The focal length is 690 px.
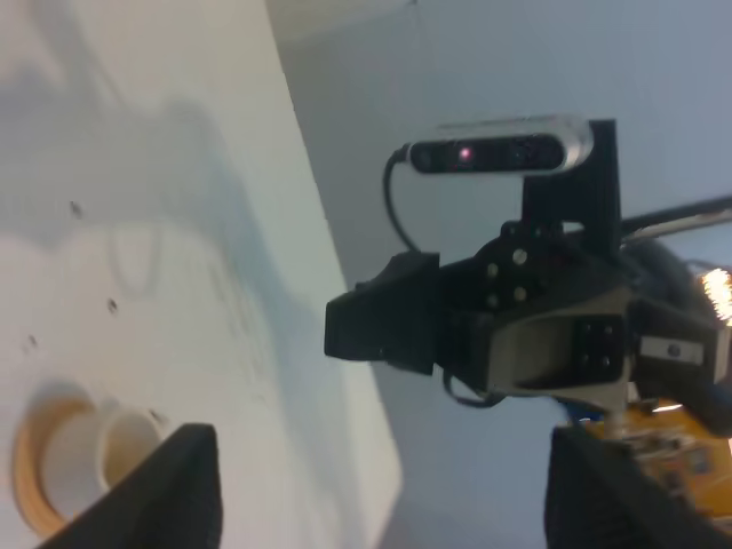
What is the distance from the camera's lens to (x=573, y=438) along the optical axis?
0.369ft

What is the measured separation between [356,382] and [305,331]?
115mm

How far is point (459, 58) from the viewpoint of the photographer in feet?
3.379

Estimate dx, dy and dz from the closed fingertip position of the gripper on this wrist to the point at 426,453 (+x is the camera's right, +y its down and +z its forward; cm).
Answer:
(8.3, 25.3, 100.1)

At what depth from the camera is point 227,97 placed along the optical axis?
2.200ft

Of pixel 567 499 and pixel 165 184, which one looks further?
pixel 165 184

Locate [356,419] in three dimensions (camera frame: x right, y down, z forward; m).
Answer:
(-0.017, 0.151, 0.746)

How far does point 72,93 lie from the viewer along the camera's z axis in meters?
0.459

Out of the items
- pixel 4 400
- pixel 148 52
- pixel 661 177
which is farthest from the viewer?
pixel 661 177

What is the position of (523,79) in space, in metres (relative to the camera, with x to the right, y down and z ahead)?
(0.217, -0.287, 1.005)

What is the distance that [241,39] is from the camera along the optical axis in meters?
0.740

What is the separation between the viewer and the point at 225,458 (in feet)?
1.668

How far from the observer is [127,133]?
0.504 m

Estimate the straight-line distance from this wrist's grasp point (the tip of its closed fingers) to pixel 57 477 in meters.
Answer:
0.286

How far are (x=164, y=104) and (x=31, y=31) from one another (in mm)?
132

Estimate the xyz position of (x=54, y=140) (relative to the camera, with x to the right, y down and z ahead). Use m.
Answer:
(-0.196, -0.085, 0.432)

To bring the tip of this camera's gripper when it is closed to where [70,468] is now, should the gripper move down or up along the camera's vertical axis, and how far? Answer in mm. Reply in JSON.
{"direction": "down", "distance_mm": 65}

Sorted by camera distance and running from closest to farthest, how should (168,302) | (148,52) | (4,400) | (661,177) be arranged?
1. (4,400)
2. (168,302)
3. (148,52)
4. (661,177)

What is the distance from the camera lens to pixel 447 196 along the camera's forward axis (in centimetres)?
103.9

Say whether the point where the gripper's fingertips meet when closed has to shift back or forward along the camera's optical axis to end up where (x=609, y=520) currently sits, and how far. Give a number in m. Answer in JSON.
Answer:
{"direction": "back", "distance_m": 0.031}

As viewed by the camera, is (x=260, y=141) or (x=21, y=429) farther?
(x=260, y=141)

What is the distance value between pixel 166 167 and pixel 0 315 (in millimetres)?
209

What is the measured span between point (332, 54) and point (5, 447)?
87.0cm

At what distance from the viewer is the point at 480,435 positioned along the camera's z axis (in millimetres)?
1090

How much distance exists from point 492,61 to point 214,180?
565 millimetres

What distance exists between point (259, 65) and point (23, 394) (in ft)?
1.644

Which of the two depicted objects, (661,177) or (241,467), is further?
(661,177)
